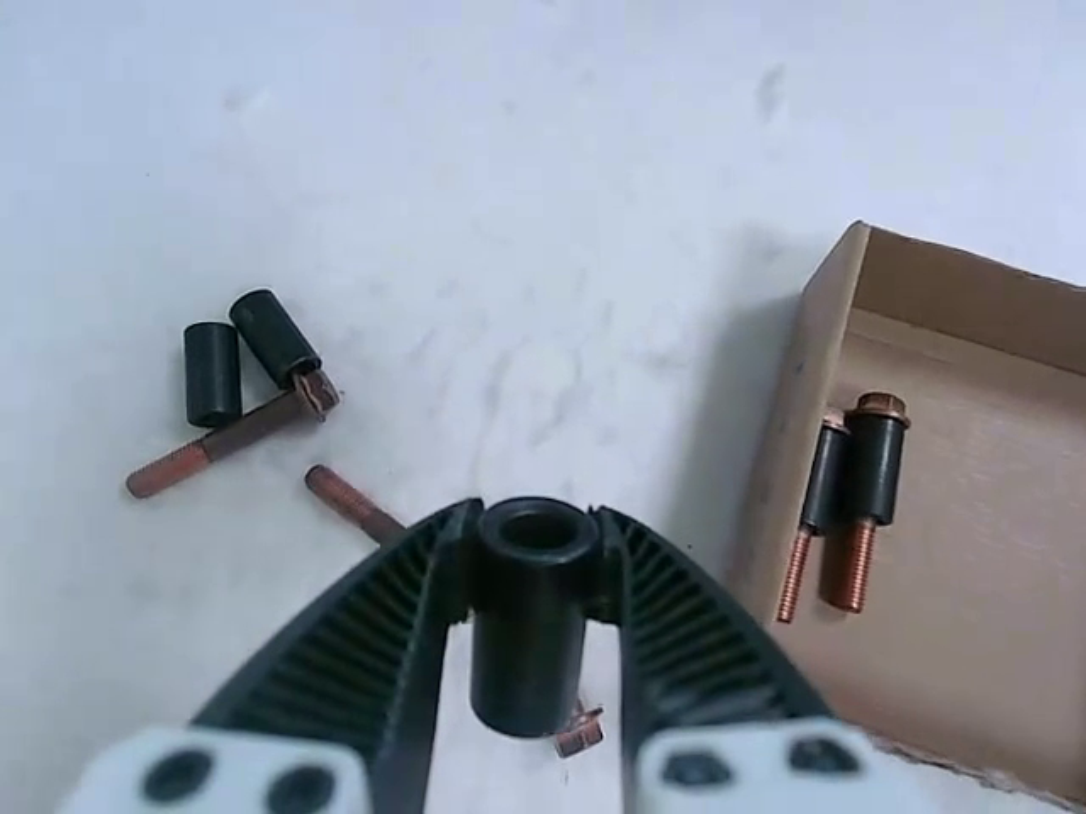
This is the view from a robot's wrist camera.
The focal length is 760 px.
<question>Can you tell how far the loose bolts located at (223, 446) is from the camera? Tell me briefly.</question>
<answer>The depth is 26.1 cm.</answer>
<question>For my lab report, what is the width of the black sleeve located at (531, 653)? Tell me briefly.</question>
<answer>Probably around 1.8 cm.</answer>
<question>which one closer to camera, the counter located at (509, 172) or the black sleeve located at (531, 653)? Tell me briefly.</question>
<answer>the black sleeve</answer>
